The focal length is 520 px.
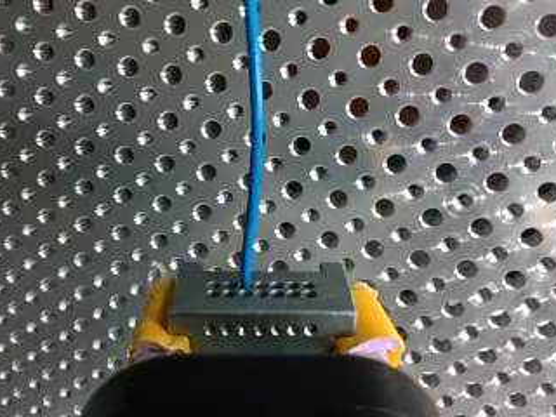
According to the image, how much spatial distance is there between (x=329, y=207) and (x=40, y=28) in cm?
14.9

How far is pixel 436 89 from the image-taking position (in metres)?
0.209

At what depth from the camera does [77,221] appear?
0.258 metres

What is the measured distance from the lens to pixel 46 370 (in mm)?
296

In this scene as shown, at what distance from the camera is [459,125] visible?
217 mm

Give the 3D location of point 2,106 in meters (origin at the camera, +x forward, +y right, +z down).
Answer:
(0.244, -0.130, -0.048)

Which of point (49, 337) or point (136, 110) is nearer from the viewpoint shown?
point (136, 110)

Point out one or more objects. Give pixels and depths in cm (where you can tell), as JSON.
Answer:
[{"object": "blue cable", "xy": [254, 141]}, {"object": "connector", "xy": [258, 301], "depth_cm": 11.6}]

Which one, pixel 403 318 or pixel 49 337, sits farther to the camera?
pixel 49 337

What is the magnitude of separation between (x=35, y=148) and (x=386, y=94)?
16.4 centimetres

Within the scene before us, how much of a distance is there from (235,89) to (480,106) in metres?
0.098

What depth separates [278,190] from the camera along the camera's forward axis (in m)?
0.234

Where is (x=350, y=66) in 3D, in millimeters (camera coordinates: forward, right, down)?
(211, 28, -56)

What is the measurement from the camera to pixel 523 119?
20.7 cm

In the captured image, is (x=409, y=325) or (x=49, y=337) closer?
(x=409, y=325)

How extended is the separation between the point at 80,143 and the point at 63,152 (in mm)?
10

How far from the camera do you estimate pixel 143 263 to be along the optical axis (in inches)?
10.22

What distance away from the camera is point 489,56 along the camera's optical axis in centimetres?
20.2
